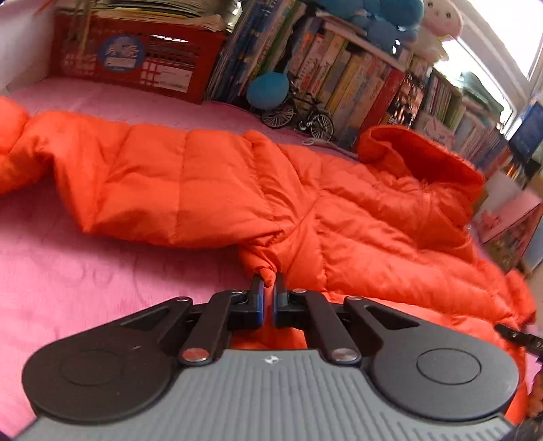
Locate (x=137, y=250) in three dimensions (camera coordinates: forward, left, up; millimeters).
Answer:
(162, 95, -23)

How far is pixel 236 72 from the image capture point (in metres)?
0.40

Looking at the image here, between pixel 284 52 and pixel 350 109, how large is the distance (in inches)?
7.74

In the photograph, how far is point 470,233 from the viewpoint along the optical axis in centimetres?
56.6

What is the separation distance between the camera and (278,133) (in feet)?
1.44

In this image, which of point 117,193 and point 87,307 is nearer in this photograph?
point 87,307

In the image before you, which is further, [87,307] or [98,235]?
[98,235]

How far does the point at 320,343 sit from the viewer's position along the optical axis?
0.07m

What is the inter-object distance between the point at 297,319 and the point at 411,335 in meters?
0.05

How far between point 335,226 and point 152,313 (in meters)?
0.17

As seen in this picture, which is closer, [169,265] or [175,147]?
[169,265]

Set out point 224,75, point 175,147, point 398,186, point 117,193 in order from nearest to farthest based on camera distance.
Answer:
point 117,193 < point 175,147 < point 398,186 < point 224,75

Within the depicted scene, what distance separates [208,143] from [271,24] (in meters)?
0.30

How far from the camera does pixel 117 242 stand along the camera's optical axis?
0.16 meters

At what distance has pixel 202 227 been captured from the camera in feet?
0.53

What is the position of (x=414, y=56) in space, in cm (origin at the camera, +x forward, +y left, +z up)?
(43.3, -33.6, 38.0)

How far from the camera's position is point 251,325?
9.2 cm

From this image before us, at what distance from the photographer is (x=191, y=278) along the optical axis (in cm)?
16.7

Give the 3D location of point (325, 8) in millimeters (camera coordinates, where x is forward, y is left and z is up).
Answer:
(347, -102, 397)

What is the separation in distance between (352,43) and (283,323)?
1.723 feet

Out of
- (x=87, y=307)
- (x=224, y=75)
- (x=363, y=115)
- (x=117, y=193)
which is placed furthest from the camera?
(x=363, y=115)

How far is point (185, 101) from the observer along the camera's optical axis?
0.40 meters

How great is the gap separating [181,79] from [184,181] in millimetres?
307
